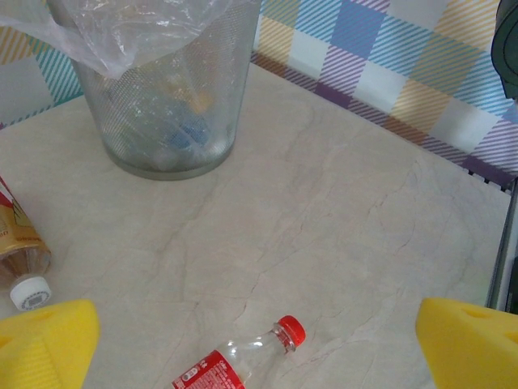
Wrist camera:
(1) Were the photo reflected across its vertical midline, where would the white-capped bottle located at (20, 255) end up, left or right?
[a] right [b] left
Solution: a
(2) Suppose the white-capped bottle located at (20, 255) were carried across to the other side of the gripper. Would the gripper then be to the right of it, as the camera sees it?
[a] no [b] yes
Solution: a
